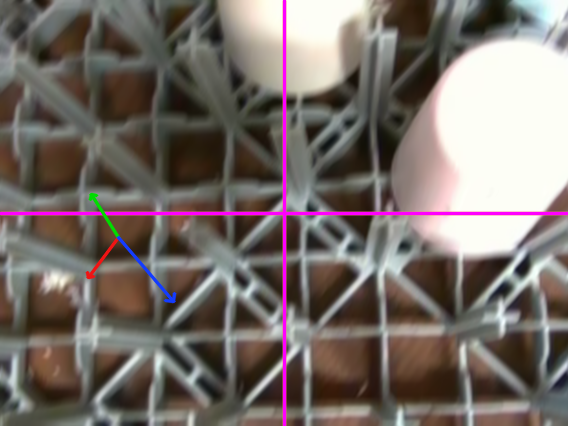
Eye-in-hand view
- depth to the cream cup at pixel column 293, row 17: 244 mm
